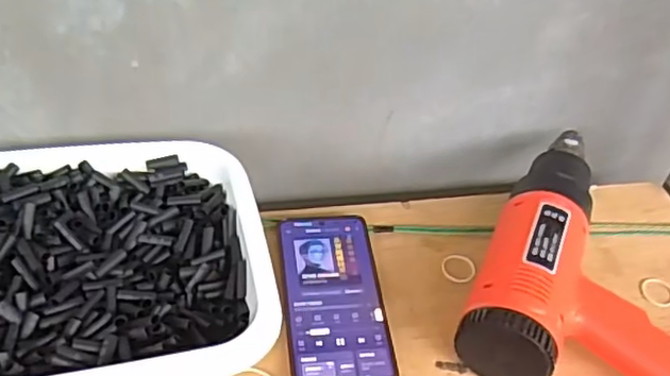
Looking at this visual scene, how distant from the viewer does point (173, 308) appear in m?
0.445

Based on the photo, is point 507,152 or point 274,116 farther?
point 507,152

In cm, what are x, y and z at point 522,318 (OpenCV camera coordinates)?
(12.7, 8.8, 44.8)

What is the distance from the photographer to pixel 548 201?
537 mm

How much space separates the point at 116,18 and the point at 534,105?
39.9 centimetres

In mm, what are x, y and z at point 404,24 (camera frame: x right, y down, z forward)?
(59, -138, 574)

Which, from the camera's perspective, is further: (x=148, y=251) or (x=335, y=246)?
(x=335, y=246)

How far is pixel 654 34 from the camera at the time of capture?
64.6cm

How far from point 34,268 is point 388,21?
33.7cm

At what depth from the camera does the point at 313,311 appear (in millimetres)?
514

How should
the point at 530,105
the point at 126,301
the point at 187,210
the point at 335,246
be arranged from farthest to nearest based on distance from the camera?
the point at 530,105
the point at 335,246
the point at 187,210
the point at 126,301

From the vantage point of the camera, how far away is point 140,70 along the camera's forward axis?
1.833 feet

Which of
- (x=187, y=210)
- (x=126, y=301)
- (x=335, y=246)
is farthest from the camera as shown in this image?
(x=335, y=246)

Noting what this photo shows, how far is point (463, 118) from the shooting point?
65.4 cm

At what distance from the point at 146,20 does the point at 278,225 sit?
0.195 m

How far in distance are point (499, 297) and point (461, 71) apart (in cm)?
23.9

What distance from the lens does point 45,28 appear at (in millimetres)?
513

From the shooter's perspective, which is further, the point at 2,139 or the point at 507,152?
the point at 507,152

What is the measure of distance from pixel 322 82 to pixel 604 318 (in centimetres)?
30.2

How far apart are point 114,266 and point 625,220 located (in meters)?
0.472

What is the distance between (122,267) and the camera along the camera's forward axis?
464mm

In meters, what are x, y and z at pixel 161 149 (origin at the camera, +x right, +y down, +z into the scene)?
(-0.139, -0.031, 0.538)

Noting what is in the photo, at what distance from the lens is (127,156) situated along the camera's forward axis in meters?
0.530
